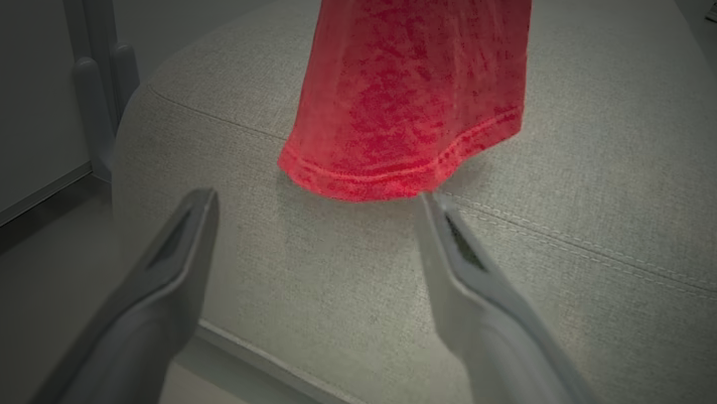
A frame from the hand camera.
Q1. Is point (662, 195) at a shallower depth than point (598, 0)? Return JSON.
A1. {"result": true}

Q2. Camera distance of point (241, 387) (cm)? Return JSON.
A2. {"result_cm": 54.7}

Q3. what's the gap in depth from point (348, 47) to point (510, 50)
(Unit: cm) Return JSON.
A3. {"result_cm": 4.4}

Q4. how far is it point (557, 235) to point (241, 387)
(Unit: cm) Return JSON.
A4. {"result_cm": 38.5}

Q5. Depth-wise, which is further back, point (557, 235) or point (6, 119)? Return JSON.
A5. {"result": "point (6, 119)"}

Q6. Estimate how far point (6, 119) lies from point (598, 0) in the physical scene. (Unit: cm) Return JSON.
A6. {"result_cm": 79.1}

